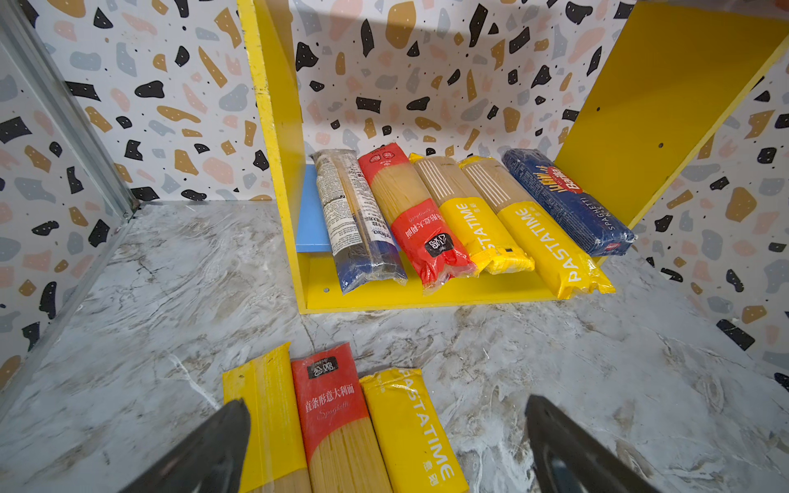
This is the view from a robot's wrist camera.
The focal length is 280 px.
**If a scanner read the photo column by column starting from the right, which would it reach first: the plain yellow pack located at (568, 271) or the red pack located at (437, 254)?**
The plain yellow pack

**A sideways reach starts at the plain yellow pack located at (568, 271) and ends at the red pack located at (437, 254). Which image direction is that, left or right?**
Left

